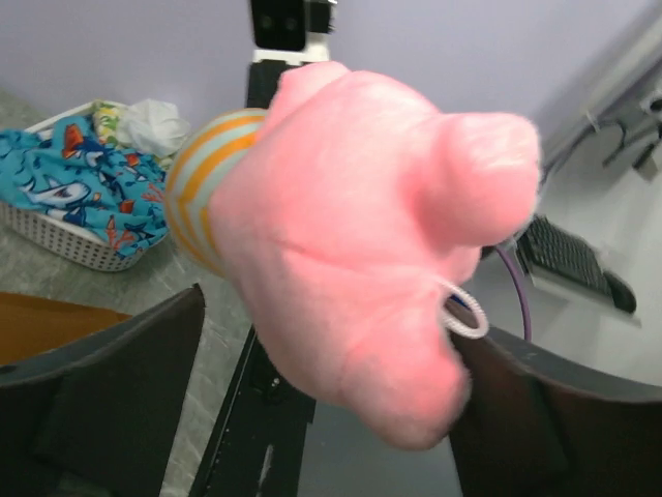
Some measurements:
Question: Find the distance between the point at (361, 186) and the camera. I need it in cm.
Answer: About 11.9 centimeters.

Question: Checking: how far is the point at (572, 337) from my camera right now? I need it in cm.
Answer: Depth: 103.6 centimeters.

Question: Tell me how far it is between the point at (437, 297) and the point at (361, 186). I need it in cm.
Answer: I'd say 3.9 centimeters.

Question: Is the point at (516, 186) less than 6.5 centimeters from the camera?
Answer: no

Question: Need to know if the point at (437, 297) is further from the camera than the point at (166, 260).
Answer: no

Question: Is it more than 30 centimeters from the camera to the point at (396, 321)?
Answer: no

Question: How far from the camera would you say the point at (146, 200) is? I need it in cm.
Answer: The point at (146, 200) sits about 55.7 centimeters away.

